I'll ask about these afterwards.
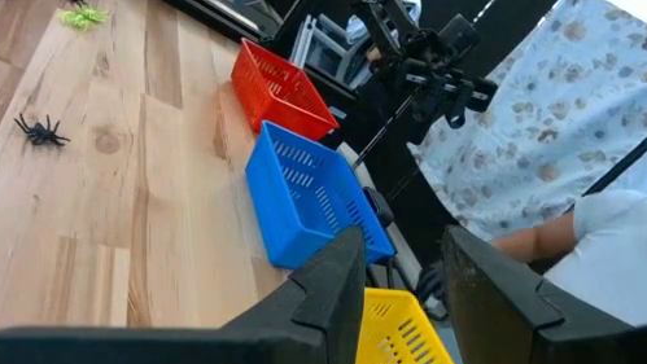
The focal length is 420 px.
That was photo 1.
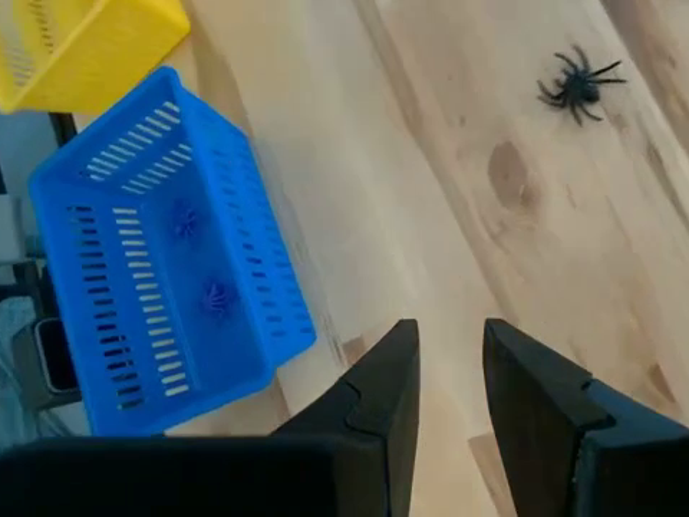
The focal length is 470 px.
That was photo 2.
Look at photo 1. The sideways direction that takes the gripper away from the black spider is right.
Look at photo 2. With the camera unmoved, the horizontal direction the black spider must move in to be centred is left.
